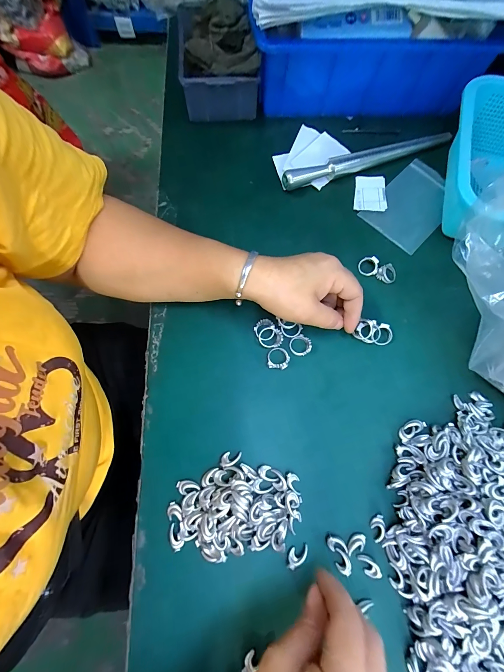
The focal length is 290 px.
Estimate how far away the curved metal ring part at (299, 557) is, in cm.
24.0
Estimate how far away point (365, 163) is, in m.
0.35
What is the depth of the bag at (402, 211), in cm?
35.2
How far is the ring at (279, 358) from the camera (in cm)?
29.2
